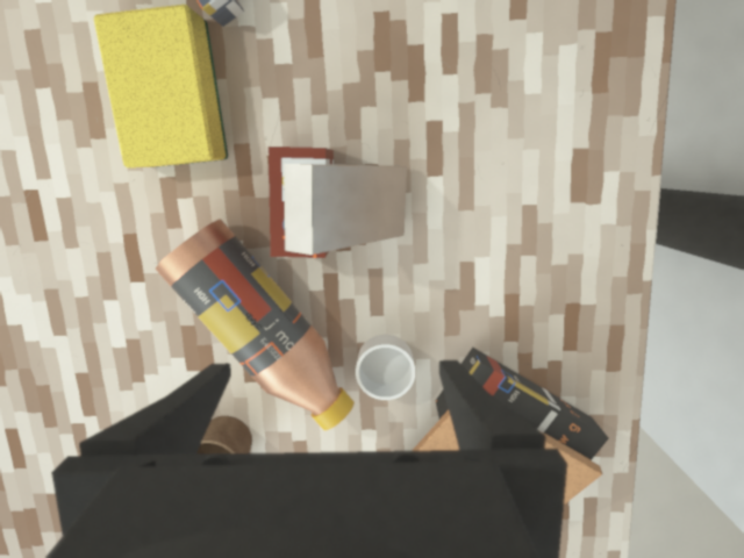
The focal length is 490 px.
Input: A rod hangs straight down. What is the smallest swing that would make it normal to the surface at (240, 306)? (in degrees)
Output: 19
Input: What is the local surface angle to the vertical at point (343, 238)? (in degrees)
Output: 33
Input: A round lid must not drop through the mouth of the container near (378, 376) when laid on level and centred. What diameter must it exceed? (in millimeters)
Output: 39
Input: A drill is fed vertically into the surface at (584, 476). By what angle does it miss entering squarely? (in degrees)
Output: 15
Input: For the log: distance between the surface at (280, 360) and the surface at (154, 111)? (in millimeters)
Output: 176
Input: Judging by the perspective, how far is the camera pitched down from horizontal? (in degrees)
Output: 77
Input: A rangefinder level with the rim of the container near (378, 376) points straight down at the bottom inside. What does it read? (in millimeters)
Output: 21
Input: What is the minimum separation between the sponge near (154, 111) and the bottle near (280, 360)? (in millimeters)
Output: 38
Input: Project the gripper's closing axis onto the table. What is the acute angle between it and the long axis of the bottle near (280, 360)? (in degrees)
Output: 52
